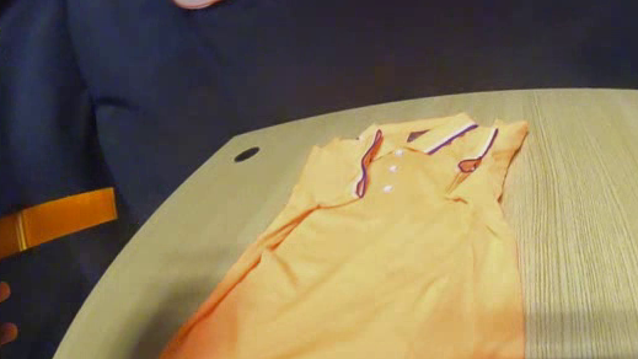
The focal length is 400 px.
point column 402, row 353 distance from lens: 24.0 centimeters
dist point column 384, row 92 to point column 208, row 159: 41.1 centimeters
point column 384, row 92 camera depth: 75.2 centimeters
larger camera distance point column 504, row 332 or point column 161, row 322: point column 161, row 322
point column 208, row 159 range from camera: 88.4 centimeters
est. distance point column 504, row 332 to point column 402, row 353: 7.3 centimeters
